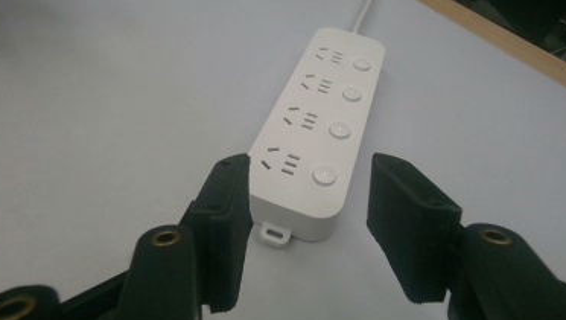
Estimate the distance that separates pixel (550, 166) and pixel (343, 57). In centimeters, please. Roughly 19.7 cm.
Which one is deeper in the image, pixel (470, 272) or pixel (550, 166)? Probably pixel (550, 166).
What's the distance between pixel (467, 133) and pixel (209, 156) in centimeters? Around 22.4 cm.
